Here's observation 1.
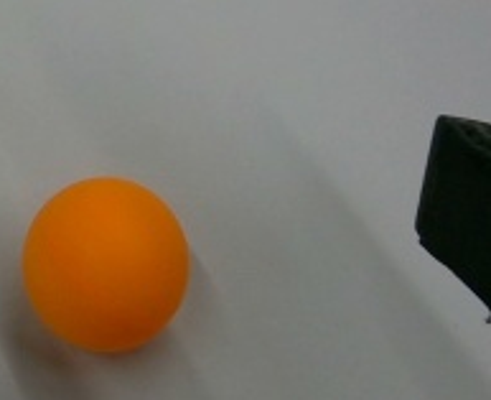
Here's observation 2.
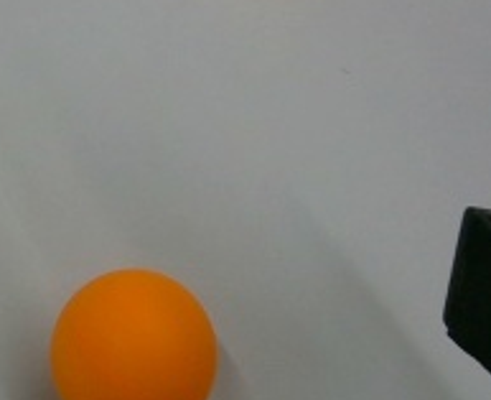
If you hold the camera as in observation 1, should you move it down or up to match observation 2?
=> Up
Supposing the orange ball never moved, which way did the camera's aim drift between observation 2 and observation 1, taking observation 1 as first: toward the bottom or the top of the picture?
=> The top
